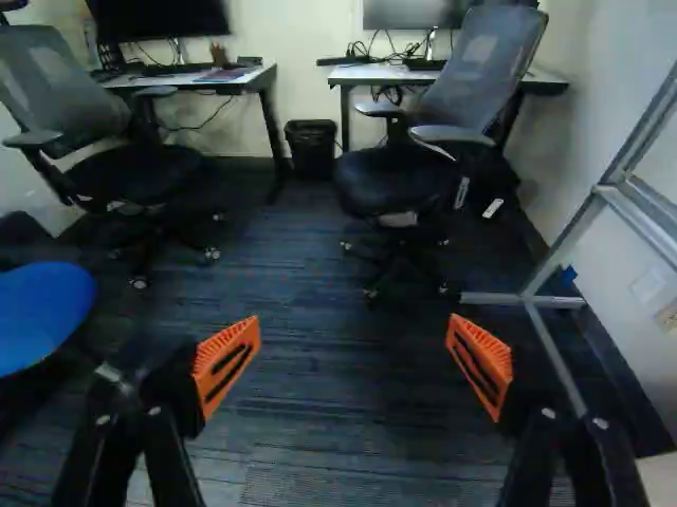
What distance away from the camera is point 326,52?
63.19 inches

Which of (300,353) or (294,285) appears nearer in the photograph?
(300,353)

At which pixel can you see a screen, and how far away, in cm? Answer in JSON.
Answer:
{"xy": [159, 17], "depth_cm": 140.7}

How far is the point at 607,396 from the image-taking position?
0.922 meters

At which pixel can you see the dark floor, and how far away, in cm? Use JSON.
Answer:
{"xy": [328, 370], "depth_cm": 100.6}

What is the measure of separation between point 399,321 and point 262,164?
5.987 feet

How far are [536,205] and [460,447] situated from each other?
139.6cm

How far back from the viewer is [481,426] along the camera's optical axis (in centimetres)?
86.3

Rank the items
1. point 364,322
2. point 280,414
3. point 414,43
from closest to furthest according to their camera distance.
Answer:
point 280,414
point 364,322
point 414,43

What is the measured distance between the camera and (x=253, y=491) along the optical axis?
0.754 metres

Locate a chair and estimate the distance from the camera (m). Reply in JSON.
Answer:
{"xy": [127, 174], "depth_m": 1.088}

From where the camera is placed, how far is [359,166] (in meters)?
1.061

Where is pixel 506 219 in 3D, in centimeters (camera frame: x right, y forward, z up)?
(104.2, 165.9, 29.4)

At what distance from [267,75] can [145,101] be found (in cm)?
70.4

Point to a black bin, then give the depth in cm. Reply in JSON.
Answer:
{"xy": [312, 147], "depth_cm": 183.7}

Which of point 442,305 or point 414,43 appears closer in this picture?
point 442,305

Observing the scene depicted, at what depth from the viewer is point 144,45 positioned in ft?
5.358

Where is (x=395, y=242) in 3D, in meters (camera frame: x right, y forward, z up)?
(0.247, 1.332, 0.112)

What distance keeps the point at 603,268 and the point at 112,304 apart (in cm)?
224.4

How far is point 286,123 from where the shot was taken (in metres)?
1.960

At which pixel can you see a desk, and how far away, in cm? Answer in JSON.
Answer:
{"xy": [195, 77], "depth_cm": 140.2}

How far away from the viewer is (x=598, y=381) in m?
0.961
